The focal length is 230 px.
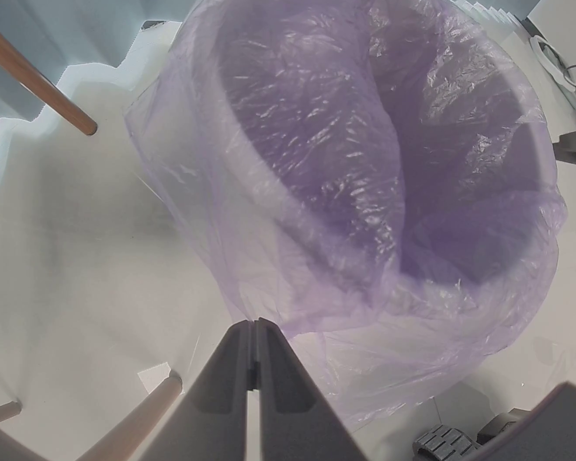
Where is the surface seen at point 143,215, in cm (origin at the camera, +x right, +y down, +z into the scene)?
(-20.7, -1.8, 28.3)

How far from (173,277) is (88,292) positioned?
145 millimetres

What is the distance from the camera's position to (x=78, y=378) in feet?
0.74

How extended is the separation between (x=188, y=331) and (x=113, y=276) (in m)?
0.14

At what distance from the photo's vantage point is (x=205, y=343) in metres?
0.27

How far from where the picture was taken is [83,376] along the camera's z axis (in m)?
0.23

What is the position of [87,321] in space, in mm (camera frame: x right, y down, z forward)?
(-290, 147, 245)

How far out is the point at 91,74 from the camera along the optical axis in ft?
0.94

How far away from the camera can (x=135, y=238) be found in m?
0.28

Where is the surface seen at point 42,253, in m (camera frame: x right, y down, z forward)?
(-0.402, 0.051, 0.241)

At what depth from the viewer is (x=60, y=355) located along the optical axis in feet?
0.74

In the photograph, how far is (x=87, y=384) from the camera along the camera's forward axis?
0.747 feet

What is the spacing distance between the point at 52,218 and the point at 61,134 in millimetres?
170

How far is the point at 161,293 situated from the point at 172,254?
57 mm

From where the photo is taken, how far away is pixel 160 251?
0.920 feet

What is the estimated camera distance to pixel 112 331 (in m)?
0.25

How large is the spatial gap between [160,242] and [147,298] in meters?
0.08

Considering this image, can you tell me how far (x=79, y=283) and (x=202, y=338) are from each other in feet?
0.69
